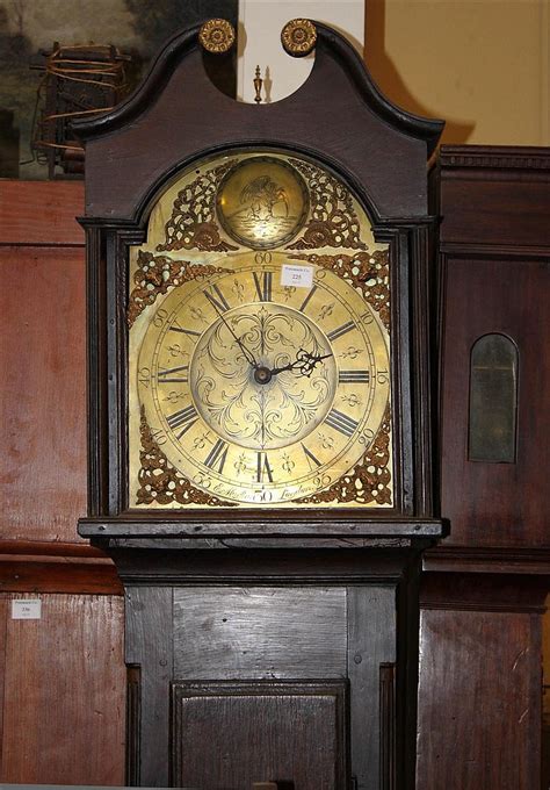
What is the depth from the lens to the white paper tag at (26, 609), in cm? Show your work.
Edge pixels: (11, 609), (41, 609)
Actual size across the line of sight ≈ 7.7 cm
Size in pixels = 41 − 11 = 30 px
Focal length ≈ 1350 px
Distance = focal length × actual size / size in pixels = 1350 × 7.7 / 30 = 346.5 cm
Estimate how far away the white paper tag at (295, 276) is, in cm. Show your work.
Edge pixels: (280, 276), (313, 276)
Actual size across the line of sight ≈ 7.1 cm
Size in pixels = 313 − 280 = 33 px
Distance = focal length × actual size / size in pixels = 1350 × 7.1 / 33 = 290.5 cm
